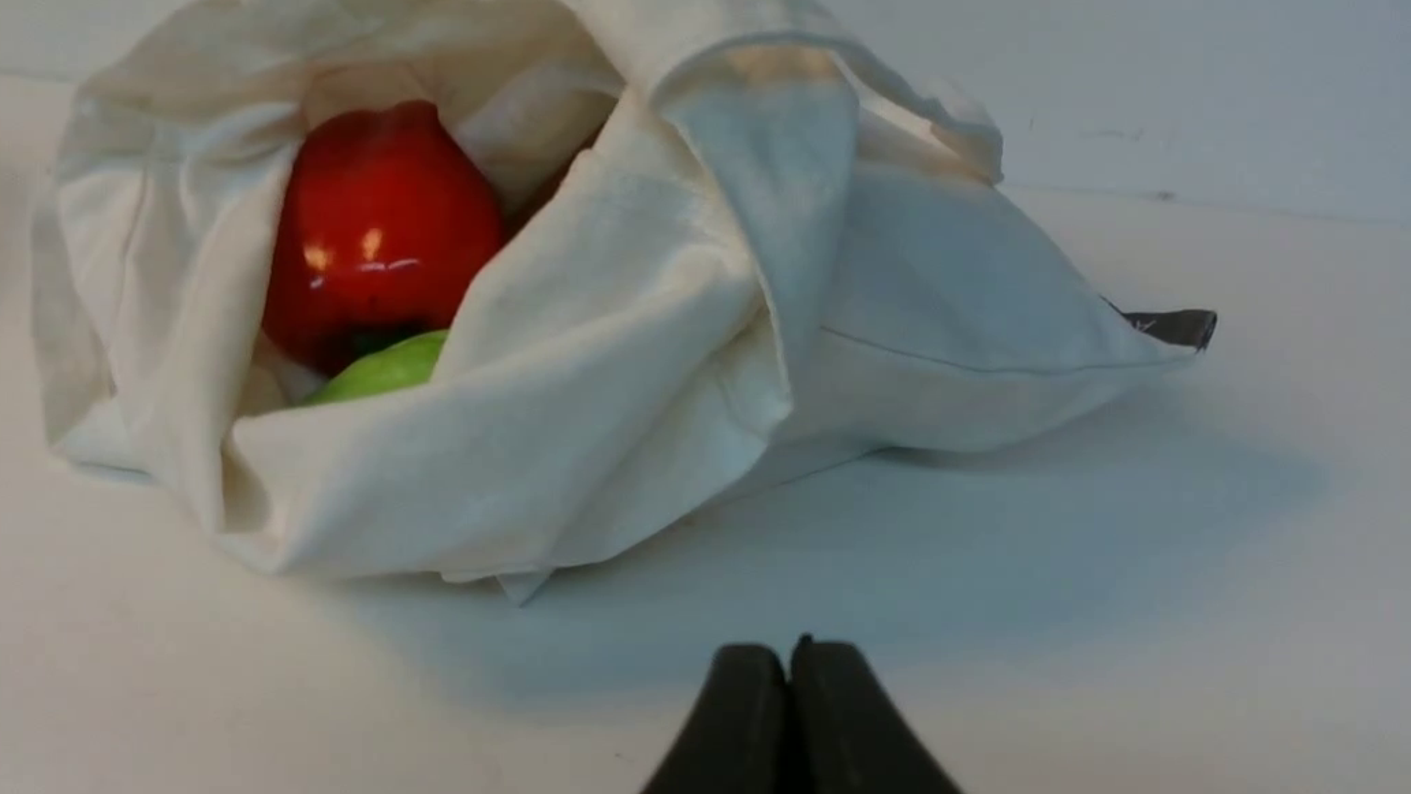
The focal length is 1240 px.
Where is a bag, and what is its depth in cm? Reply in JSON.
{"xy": [667, 310], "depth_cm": 23.6}
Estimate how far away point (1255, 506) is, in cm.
35.3
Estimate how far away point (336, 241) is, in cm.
29.1
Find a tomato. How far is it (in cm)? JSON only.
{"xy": [380, 230], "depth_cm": 29.0}
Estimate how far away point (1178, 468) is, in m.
0.37
